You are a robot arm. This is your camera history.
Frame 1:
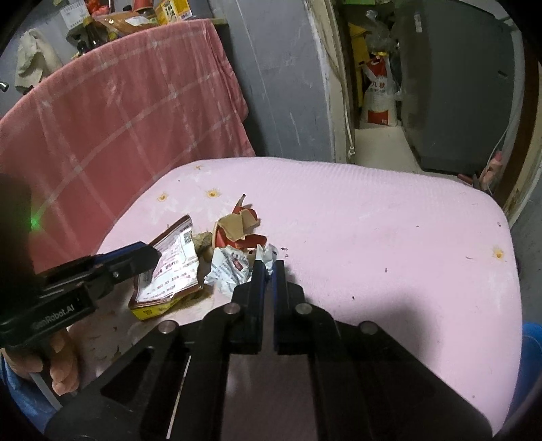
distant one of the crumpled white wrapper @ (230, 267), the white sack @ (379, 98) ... white sack
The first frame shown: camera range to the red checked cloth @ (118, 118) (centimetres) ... 22
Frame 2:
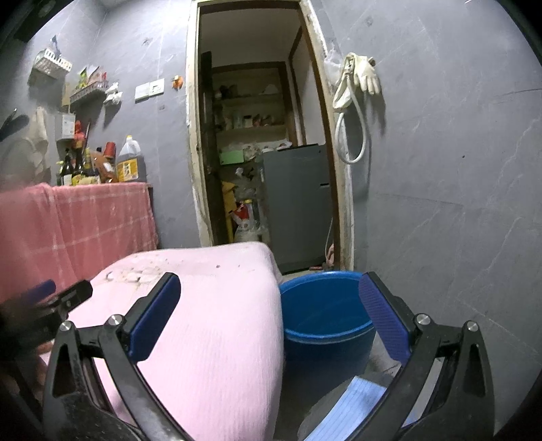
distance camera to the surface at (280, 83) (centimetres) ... 200
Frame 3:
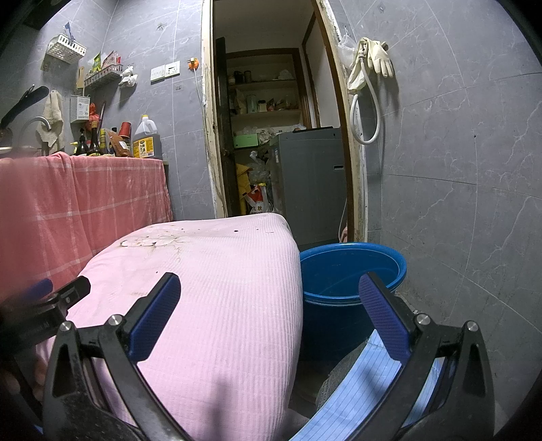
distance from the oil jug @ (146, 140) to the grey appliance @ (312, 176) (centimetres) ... 99
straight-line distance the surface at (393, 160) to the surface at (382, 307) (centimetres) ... 95
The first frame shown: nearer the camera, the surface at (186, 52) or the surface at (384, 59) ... surface at (186, 52)
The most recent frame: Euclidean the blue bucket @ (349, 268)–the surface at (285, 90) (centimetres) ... 214
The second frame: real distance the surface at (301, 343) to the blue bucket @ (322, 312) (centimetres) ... 26
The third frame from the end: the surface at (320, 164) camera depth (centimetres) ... 21
